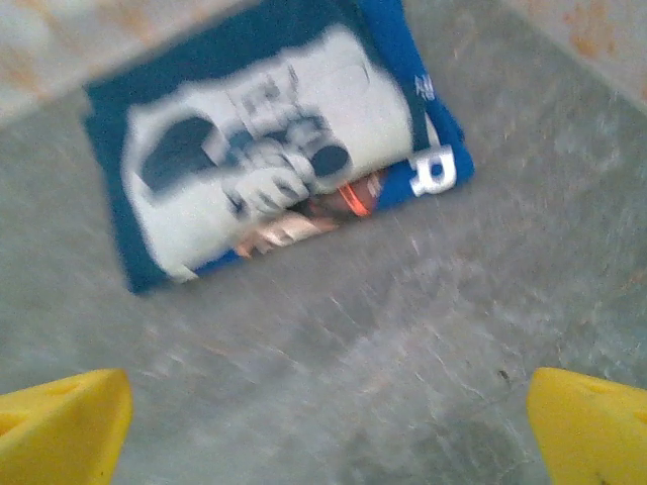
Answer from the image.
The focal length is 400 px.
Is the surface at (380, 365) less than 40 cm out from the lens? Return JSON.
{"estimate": true}

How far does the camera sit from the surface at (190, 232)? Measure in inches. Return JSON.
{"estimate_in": 10.0}

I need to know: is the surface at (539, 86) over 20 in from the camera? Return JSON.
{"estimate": false}

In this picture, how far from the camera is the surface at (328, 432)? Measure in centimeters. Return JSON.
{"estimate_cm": 21.3}

